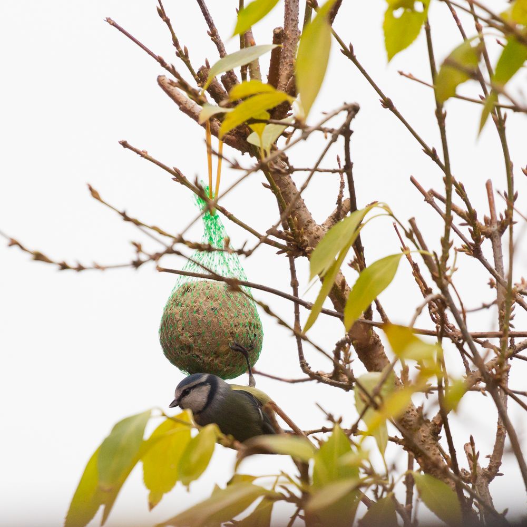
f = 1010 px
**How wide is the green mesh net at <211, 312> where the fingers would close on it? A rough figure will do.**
6 cm

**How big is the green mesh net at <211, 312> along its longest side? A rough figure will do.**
11 cm

